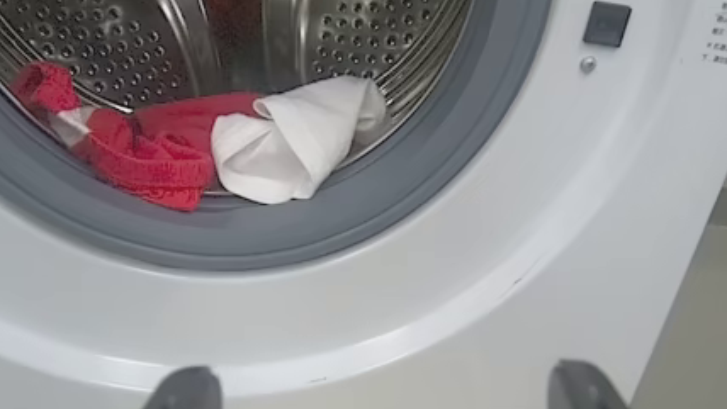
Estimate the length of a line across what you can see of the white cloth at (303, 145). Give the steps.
True span ≈ 6.4 cm
Endpoints: (286, 93), (317, 188)
Span in pixels = √((317 − 286)² + (188 − 93)²) = 100 px
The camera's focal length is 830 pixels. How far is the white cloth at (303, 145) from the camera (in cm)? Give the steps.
Depth = focal length × true span ÷ span in pixels = 830 × 6.4 ÷ 100 = 53.1 cm
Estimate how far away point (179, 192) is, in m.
0.521
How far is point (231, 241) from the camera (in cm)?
49.3
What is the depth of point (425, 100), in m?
0.500
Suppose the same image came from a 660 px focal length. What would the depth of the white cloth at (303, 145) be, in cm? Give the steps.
Depth = focal length × true span ÷ span in pixels = 660 × 6.4 ÷ 100 = 42.2 cm
